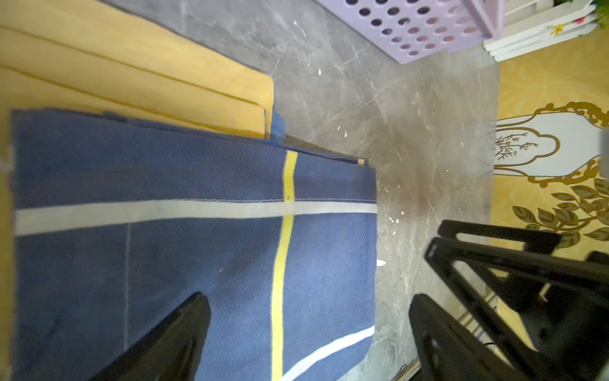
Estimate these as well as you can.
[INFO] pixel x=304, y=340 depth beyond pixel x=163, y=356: 82 mm
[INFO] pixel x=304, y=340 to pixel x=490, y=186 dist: 502 mm
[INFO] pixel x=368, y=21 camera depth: 174 mm
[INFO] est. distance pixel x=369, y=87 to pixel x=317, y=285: 175 mm
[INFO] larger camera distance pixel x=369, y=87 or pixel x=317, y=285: pixel x=369, y=87
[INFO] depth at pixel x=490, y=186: 450 mm
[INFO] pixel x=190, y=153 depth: 102 mm
